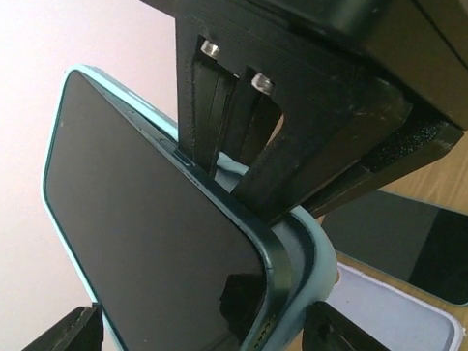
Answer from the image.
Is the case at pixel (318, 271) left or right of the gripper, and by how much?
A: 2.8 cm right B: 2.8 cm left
A
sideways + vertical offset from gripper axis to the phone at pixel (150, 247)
1.5 cm left, 0.4 cm up
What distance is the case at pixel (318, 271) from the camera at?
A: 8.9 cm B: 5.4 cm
A
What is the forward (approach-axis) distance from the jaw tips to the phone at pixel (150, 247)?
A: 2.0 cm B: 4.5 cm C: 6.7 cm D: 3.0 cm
D
